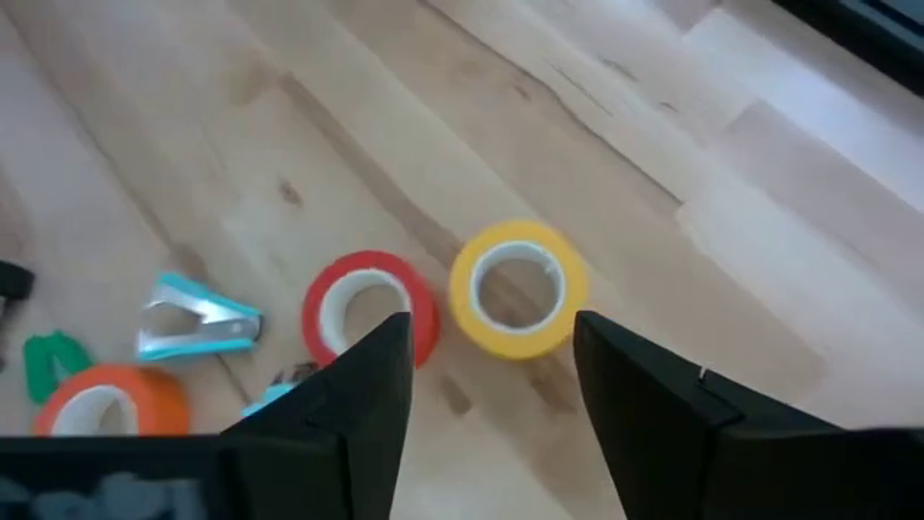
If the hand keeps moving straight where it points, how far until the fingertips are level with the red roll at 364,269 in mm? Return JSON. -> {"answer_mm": 115}
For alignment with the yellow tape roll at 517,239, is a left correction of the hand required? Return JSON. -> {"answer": false}
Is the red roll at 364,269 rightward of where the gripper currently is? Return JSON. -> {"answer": false}
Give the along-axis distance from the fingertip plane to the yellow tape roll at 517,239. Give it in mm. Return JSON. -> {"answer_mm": 122}
